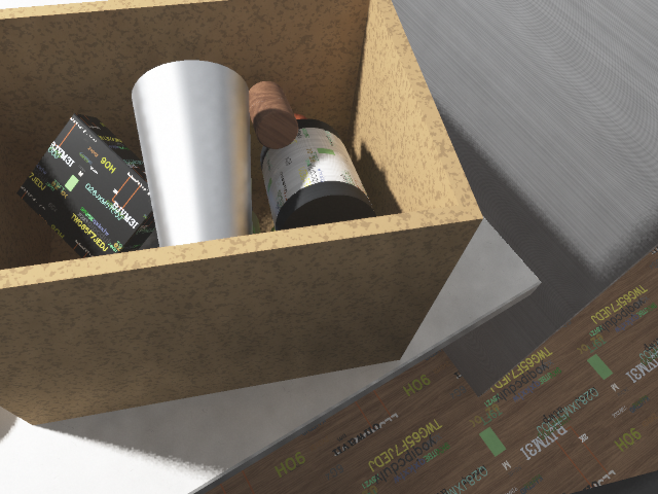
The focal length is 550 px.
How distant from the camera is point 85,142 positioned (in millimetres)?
343

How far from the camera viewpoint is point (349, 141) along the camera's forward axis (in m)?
0.500

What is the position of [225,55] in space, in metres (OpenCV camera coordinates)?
(-0.075, -0.138, 0.396)

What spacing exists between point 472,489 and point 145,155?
120.9 cm

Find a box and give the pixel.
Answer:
(92,190)

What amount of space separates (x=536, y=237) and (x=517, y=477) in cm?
65.5

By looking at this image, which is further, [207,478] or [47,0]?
[47,0]

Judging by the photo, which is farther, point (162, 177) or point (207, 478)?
point (207, 478)

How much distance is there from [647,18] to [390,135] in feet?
1.412

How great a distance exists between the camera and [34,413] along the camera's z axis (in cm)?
39.9

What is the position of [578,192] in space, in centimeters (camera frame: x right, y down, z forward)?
(36.1, -7.9, 82.2)

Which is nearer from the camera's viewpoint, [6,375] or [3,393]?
[6,375]

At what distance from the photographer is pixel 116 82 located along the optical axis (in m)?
0.395

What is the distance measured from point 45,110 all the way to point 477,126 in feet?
2.360

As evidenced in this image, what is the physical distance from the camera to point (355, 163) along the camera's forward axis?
1.605 feet

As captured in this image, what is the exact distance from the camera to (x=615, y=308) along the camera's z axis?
1.541 metres

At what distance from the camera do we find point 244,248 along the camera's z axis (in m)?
0.267

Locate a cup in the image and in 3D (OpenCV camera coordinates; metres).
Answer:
(195,150), at (-0.073, -0.053, 0.300)

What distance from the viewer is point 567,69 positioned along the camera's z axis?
2.445 ft
